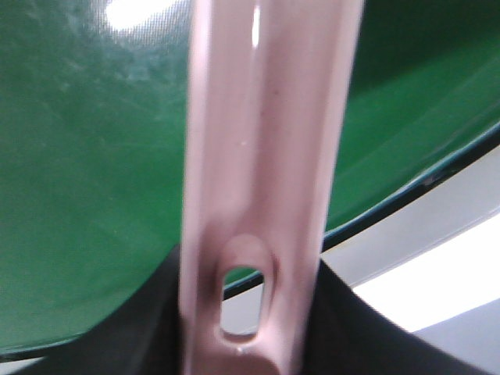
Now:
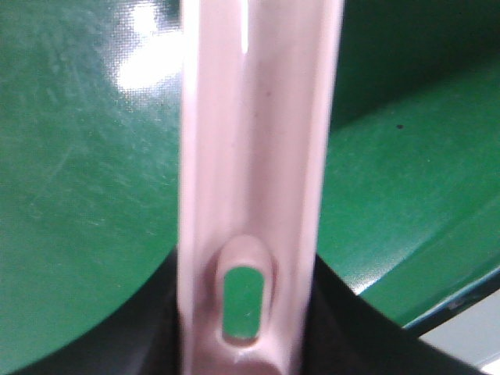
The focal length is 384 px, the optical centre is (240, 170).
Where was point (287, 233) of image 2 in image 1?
moved
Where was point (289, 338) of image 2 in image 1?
moved
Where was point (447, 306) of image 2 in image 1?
[424, 184]
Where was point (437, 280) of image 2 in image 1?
[417, 150]
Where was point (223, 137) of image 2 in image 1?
moved
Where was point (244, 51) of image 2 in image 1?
moved
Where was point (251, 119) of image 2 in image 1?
moved
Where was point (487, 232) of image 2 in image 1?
[483, 84]
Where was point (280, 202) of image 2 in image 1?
moved
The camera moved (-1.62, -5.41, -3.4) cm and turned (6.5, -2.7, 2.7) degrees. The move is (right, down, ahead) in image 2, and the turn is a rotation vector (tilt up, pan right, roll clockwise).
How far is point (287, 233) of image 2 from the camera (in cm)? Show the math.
Match in image 1: it moved, so can't triangulate
Depth by eye ~ 10.4 cm
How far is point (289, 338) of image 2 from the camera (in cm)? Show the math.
Match in image 1: it moved, so can't triangulate
Depth by eye ~ 10.1 cm
